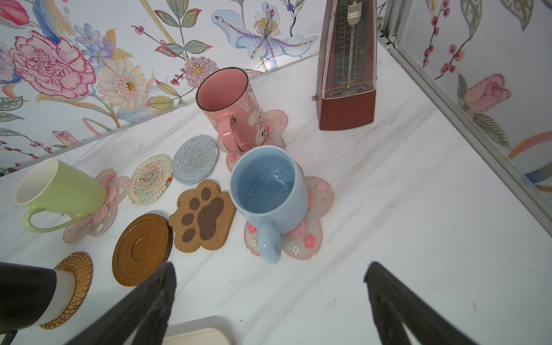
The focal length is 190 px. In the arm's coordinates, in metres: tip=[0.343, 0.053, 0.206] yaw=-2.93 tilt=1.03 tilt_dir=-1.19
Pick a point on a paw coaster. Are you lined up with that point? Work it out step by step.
Paw coaster: at (200, 222)
Where the gripper would land, going straight down: (305, 282)
Error right in the image: about -0.168 m
Error up in the image: about 0.086 m
Image right, in the arm's axes = (cos(yaw), sin(yaw)) = (cos(-2.93), sin(-2.93)) = (-0.978, -0.210)
Image up, in the arm's axes = (-sin(yaw), cos(yaw)) = (0.210, -0.978)
Move = error right * image right + error up * image up = -0.168 * (-0.978, -0.210) + 0.086 * (0.210, -0.978) = (0.182, -0.049) m
Goal = tip + move = (0.343, 0.053) + (0.182, -0.049) = (0.525, 0.004) m
Length of the move = sqrt(0.182^2 + (-0.049)^2) = 0.188 m
Lined up (within 0.02 m)? 0.188 >= 0.02, so no
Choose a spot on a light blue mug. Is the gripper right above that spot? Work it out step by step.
Light blue mug: at (269, 194)
Where the gripper would land, going straight down: (305, 282)
Error right in the image: about -0.046 m
Error up in the image: about 0.118 m
Image right, in the arm's axes = (cos(yaw), sin(yaw)) = (cos(-2.93), sin(-2.93)) = (-0.978, -0.210)
Image up, in the arm's axes = (-sin(yaw), cos(yaw)) = (0.210, -0.978)
Move = error right * image right + error up * image up = -0.046 * (-0.978, -0.210) + 0.118 * (0.210, -0.978) = (0.070, -0.106) m
Goal = tip + move = (0.343, 0.053) + (0.070, -0.106) = (0.413, -0.053) m
Length of the move = sqrt(0.070^2 + (-0.106)^2) = 0.127 m
Lined up (within 0.02 m)? 0.127 >= 0.02, so no
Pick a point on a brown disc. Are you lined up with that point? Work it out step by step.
Brown disc: at (144, 245)
Where the gripper would land, going straight down: (305, 282)
Error right in the image: about -0.268 m
Error up in the image: about 0.056 m
Image right, in the arm's axes = (cos(yaw), sin(yaw)) = (cos(-2.93), sin(-2.93)) = (-0.978, -0.210)
Image up, in the arm's axes = (-sin(yaw), cos(yaw)) = (0.210, -0.978)
Move = error right * image right + error up * image up = -0.268 * (-0.978, -0.210) + 0.056 * (0.210, -0.978) = (0.274, 0.002) m
Goal = tip + move = (0.343, 0.053) + (0.274, 0.002) = (0.617, 0.055) m
Length of the move = sqrt(0.274^2 + 0.002^2) = 0.274 m
Lined up (within 0.02 m)? 0.274 >= 0.02, so no
